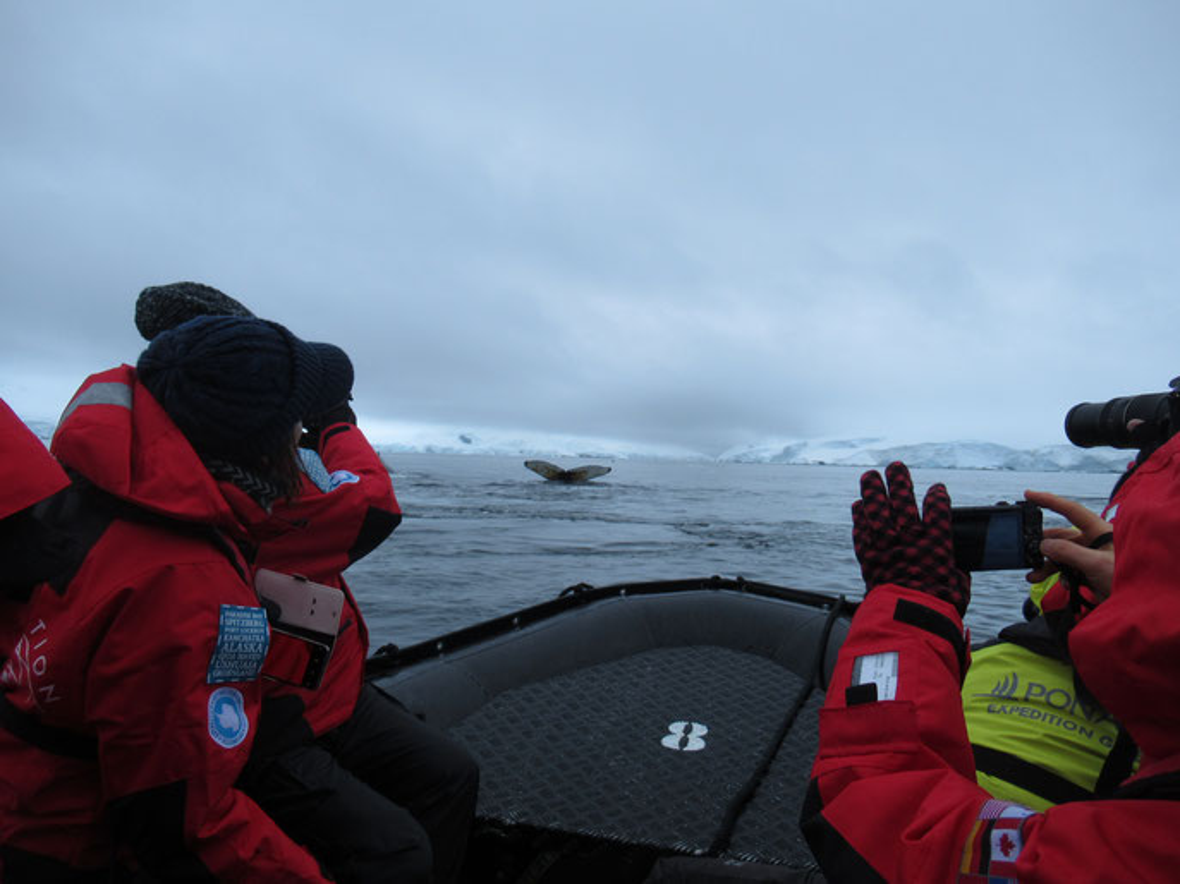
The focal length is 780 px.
Width-wise, the digital camera at column 997, row 536 comes in at 99 mm.
The red checkered glove at column 907, row 538 has a width of 117 mm.
The estimated depth of the red checkered glove at column 907, row 538 from the camera is 867 mm.
